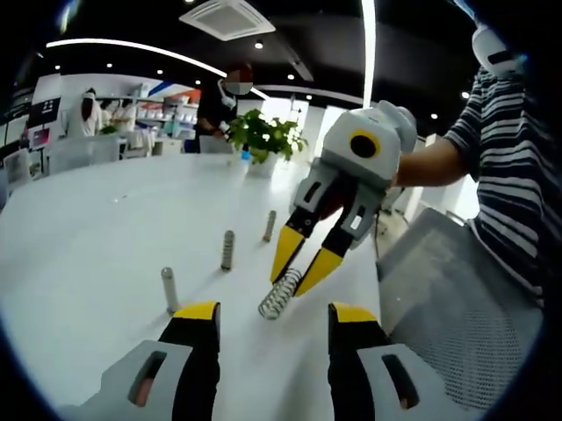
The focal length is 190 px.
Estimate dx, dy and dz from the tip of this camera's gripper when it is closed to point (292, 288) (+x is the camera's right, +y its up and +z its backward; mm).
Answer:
(8, 1, -27)

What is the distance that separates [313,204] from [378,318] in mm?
189

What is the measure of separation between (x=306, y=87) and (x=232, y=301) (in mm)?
5353

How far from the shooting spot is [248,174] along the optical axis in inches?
34.31

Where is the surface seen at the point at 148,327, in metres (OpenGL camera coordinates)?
(-0.127, -0.108, -0.126)

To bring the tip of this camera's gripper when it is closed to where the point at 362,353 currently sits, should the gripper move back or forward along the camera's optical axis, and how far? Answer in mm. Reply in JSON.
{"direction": "back", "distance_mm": 63}

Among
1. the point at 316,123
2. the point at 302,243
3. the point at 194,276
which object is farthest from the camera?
the point at 316,123

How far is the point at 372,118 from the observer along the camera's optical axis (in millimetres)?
125

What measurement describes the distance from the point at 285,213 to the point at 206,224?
221 millimetres

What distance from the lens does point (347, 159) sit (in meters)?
0.161

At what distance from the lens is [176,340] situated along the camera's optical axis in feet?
0.202

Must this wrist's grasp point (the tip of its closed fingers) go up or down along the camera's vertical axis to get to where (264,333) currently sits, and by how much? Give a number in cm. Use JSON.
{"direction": "down", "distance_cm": 6.1}

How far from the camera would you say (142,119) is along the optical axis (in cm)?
313.8

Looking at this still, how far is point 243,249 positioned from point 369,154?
0.766 feet

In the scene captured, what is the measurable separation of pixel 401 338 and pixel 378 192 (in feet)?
0.646

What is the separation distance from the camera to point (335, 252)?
149 millimetres

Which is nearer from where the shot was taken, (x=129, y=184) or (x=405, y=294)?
(x=405, y=294)

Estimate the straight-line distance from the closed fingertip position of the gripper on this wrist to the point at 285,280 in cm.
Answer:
3.2

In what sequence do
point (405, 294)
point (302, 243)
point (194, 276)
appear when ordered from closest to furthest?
1. point (302, 243)
2. point (194, 276)
3. point (405, 294)

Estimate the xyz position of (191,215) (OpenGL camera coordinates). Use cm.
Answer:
(-18.3, 0.5, -36.6)

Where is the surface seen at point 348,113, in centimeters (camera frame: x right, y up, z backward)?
(5.8, 8.7, -13.0)

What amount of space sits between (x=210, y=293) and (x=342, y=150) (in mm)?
210

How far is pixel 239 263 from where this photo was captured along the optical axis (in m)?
0.263

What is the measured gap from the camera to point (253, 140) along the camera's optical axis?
827 millimetres

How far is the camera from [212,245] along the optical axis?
28.9 cm

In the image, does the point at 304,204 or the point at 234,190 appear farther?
the point at 234,190

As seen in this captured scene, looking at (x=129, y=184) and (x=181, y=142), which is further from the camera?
(x=181, y=142)
